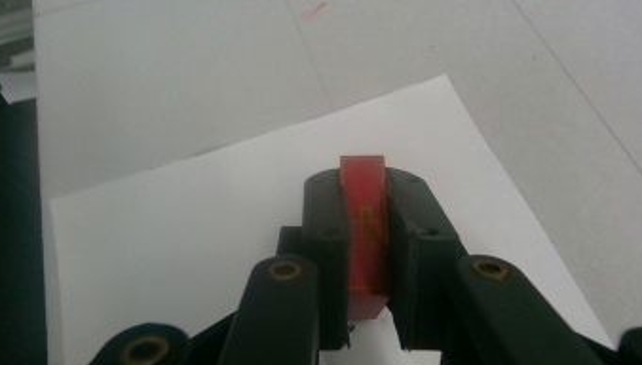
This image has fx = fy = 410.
[request] At what distance from the camera does the white paper sheet at pixel 207,230 appear?
A. 19 centimetres
B. 14 centimetres
[reply] B
[request] At what distance from the camera does the flat red plastic stamp block at pixel 363,230 appear?
A. 5 centimetres
B. 9 centimetres
[reply] B
[request] At what distance from the camera does the spot at 396,149 appear?
A. 15 centimetres
B. 8 centimetres
C. 5 centimetres
[reply] A
[request] At what distance from the camera does the spot at 500,251 appear?
A. 7 centimetres
B. 50 centimetres
C. 25 centimetres
D. 13 centimetres
[reply] D
[request] At what distance from the camera does the spot at 521,90 appear?
A. 33 centimetres
B. 16 centimetres
[reply] B
[request] At what distance from the camera does the spot at 164,259 appear?
A. 4 centimetres
B. 2 centimetres
C. 13 centimetres
D. 7 centimetres
[reply] C
[request] how far away is the spot at 574,38 from the camera in this shot
A. 3 centimetres
B. 8 centimetres
C. 17 centimetres
D. 36 centimetres
[reply] C
